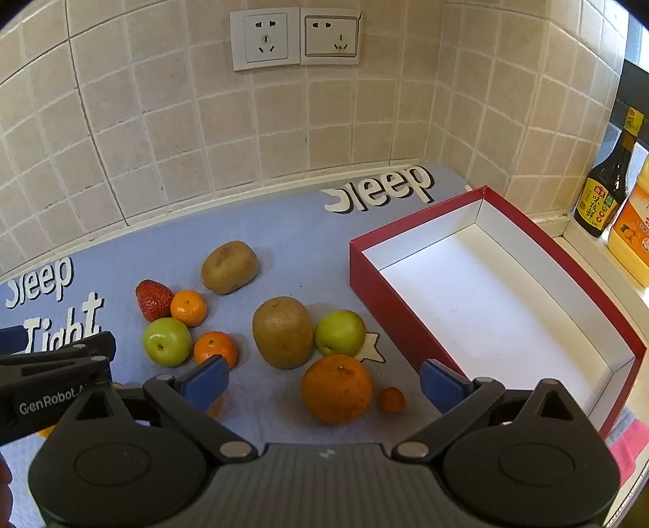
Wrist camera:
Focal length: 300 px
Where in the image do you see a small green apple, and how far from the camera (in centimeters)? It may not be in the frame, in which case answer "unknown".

[340, 332], 26.5 centimeters

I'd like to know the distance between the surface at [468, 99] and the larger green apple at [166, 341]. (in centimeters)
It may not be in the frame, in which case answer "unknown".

49.4

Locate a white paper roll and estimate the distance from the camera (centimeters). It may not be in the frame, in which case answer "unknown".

unknown

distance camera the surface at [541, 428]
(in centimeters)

5.4

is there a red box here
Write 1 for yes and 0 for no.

1

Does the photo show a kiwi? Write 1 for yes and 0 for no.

1

